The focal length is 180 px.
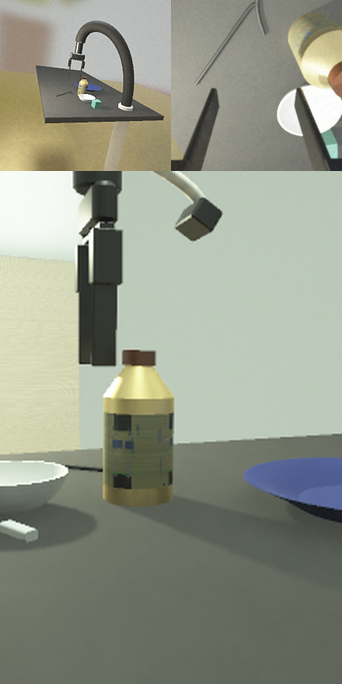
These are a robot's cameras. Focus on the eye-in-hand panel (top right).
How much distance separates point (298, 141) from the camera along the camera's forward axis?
1.215 feet

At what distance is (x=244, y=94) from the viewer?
309mm

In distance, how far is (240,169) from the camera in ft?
1.380

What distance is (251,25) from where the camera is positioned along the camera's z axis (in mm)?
248

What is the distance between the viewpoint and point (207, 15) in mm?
242
